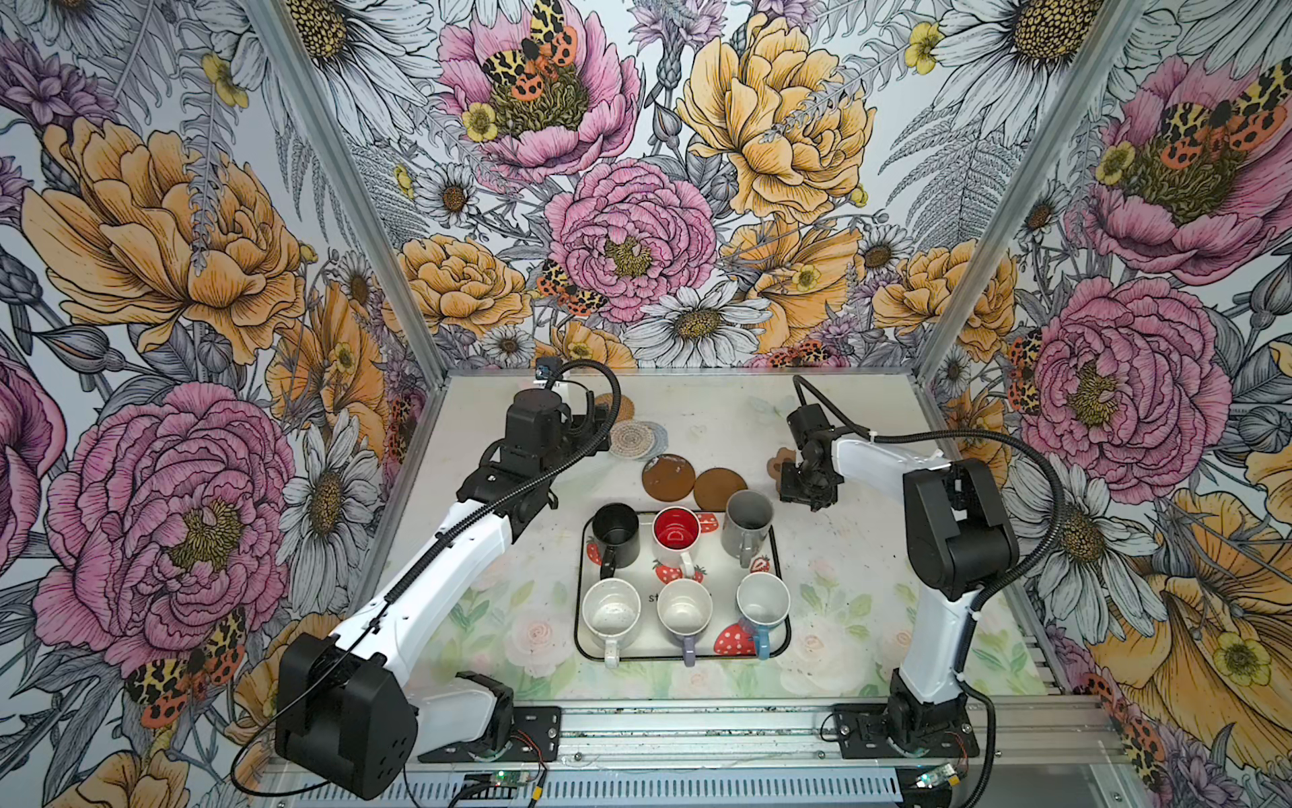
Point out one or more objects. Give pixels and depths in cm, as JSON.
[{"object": "scratched dark brown wooden coaster", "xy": [669, 477], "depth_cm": 104.1}, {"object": "grey-blue braided rope coaster", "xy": [661, 433], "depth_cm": 112.2}, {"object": "plain brown wooden coaster", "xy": [713, 487], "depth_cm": 103.2}, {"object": "red interior white mug", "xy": [675, 530], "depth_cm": 95.2}, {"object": "black mug", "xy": [616, 528], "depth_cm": 94.9}, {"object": "grey mug", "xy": [748, 514], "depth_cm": 88.7}]
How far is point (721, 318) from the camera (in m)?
1.173
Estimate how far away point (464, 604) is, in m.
0.881
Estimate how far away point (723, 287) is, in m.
1.111
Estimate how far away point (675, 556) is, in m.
0.864
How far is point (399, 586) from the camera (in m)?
0.454
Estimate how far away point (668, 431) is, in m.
1.130
